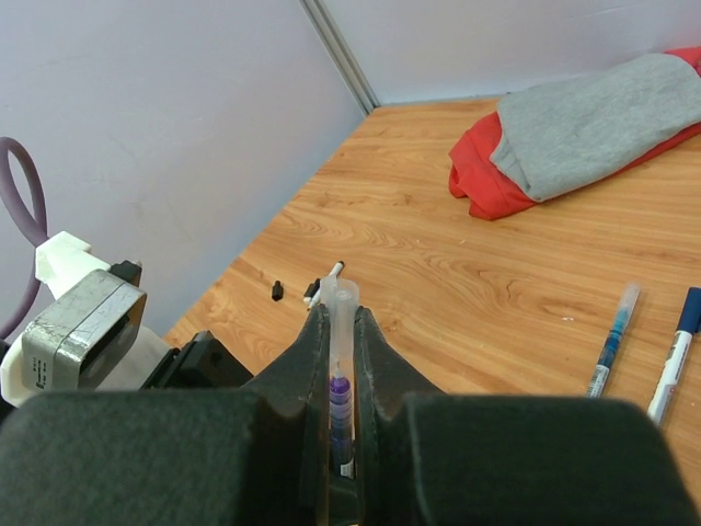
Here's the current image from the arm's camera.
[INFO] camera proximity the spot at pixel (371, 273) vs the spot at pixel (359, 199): spot at pixel (371, 273)
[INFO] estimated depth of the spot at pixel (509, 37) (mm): 633
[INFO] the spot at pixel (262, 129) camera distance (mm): 835
